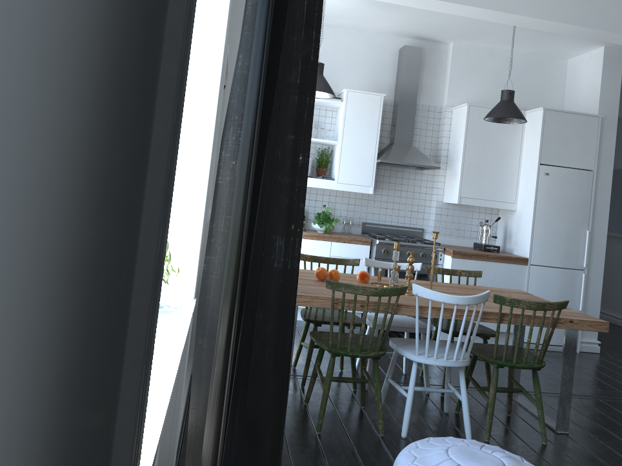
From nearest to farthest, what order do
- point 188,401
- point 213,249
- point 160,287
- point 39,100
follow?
point 39,100 < point 160,287 < point 213,249 < point 188,401

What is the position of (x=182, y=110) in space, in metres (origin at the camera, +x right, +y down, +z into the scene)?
(-0.20, -0.19, 0.85)

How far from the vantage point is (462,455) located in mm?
2184

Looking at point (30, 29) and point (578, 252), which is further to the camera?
point (578, 252)

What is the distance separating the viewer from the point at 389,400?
382cm

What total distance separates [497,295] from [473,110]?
119 inches

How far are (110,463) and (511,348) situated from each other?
10.9ft

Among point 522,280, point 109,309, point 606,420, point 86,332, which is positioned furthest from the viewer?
point 522,280

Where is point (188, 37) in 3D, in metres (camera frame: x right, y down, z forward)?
(-0.18, -0.29, 0.81)

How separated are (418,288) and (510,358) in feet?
2.50

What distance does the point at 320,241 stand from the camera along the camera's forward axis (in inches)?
223

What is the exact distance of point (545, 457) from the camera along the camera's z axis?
10.6 feet

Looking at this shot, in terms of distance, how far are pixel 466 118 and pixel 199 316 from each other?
5142 millimetres

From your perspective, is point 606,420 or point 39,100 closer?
point 39,100

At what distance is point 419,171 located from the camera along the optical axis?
627 cm

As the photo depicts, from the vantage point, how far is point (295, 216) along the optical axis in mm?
505

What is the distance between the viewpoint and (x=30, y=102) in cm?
29

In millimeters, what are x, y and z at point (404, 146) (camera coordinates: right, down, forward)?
(996, -916, 5974)

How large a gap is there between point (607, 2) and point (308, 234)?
3.22 metres

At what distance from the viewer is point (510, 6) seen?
12.9ft

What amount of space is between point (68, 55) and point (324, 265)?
211 inches

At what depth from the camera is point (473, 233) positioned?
6275mm

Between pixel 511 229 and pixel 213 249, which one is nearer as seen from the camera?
pixel 213 249
